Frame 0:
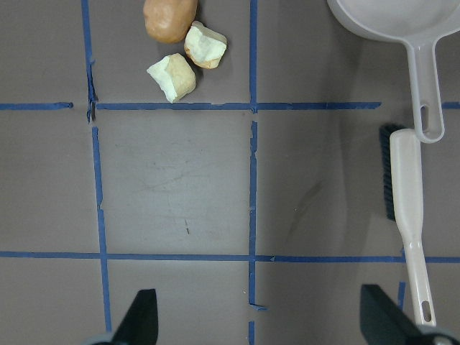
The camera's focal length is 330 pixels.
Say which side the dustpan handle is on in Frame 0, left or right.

right

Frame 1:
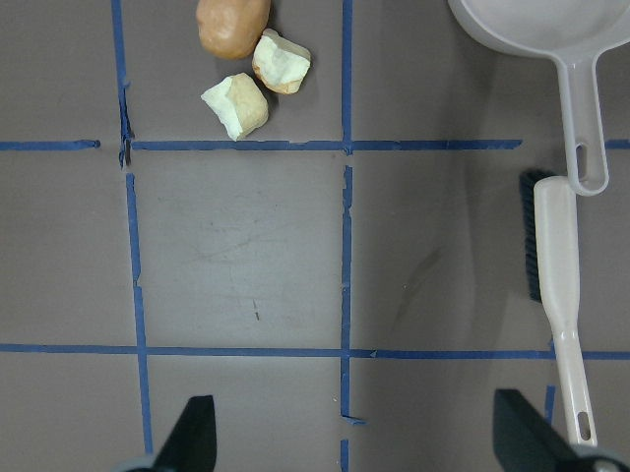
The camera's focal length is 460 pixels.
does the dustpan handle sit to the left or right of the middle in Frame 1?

right

